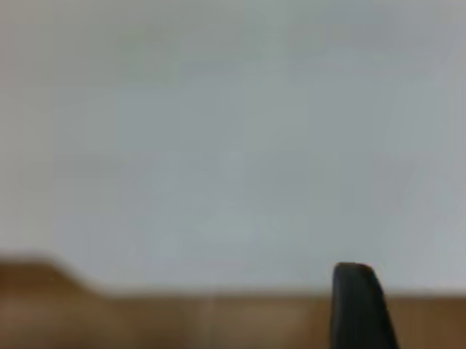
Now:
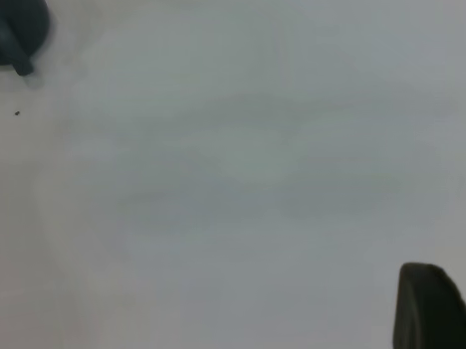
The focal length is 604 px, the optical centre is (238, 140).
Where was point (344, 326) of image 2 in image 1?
[350, 197]
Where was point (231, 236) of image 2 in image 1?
[235, 99]
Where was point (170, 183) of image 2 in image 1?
[168, 37]
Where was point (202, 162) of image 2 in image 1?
[204, 14]
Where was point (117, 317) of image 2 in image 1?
[114, 181]
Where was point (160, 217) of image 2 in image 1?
[158, 75]
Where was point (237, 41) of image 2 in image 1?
out of view
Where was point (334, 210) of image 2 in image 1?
[348, 74]
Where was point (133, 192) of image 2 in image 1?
[127, 46]
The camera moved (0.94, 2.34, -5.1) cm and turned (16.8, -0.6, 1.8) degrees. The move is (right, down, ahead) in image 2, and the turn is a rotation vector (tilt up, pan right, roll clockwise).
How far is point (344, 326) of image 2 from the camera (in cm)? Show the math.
Match in image 1: (350, 197)
Lens distortion: small
Corrected for the turn = (350, 197) rotated by (-16.8, 0.6, -1.8) degrees = (370, 383)
Disparity in y = 383 - 326 = 57 px
Pixels from centre = 383 - 140 = 243 px
Depth = (focal length * move down - pixels from centre * move ahead) / disparity = (604 * 2.34 - 243 * (-5.1)) / 57 = (1413.36 - (-1239.3)) / 57 = 2652.66 / 57 = 46.5 cm
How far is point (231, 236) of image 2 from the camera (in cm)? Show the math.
Match in image 1: (235, 99)
Lens distortion: small
Corrected for the turn = (235, 99) rotated by (-16.8, 0.6, -1.8) degrees = (243, 279)
Disparity in y = 279 - 236 = 43 px
Pixels from centre = 279 - 140 = 139 px
Depth = (focal length * move down - pixels from centre * move ahead) / disparity = (604 * 2.34 - 139 * (-5.1)) / 43 = (1413.36 - (-708.9)) / 43 = 2122.26 / 43 = 49.4 cm
